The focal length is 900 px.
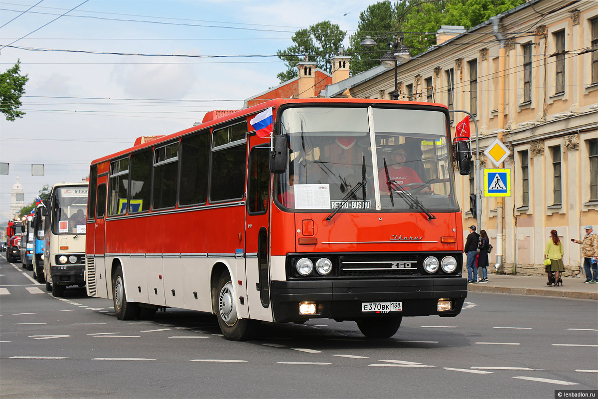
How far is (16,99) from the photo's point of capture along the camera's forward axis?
42.3 m

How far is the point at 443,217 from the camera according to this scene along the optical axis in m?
11.2

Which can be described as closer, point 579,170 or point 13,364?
point 13,364

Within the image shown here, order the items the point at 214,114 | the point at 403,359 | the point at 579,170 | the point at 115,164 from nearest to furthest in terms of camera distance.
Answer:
the point at 403,359 < the point at 214,114 < the point at 115,164 < the point at 579,170

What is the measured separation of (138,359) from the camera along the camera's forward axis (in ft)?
34.7

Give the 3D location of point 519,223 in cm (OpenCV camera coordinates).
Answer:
(863, 93, 3544)

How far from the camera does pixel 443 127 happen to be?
11.6 m

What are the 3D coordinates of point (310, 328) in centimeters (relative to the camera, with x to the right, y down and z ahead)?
(19, 205, 1440)

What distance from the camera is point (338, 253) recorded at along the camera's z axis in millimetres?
10656

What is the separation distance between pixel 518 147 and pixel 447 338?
2442cm

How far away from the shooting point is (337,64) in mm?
72625

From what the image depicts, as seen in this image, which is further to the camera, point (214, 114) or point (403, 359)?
point (214, 114)

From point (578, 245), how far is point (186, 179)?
2037 cm

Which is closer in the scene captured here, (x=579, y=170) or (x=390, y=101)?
(x=390, y=101)

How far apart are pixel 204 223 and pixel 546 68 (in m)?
23.4

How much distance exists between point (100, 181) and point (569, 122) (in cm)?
1878

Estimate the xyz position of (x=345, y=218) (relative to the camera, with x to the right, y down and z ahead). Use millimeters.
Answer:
(548, 222, 10734)

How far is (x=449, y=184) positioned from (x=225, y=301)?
3422 millimetres

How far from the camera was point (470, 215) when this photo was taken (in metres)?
40.1

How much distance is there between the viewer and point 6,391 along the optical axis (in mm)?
8430

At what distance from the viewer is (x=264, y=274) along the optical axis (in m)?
11.1

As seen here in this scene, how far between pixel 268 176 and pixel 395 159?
158cm

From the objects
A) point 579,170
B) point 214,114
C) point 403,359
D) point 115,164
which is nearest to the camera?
point 403,359
